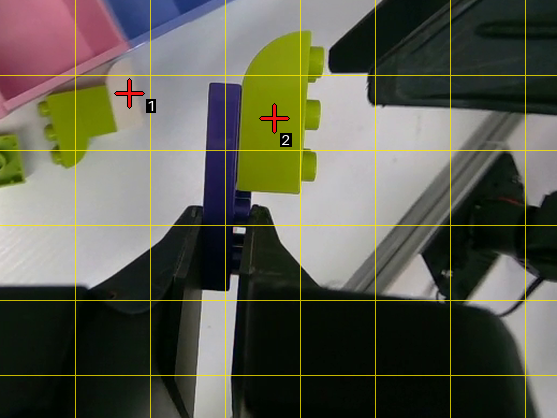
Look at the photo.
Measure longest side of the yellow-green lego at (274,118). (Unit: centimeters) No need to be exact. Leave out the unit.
5

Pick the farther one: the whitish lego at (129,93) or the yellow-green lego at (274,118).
whitish lego

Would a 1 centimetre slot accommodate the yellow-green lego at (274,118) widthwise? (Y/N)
N.

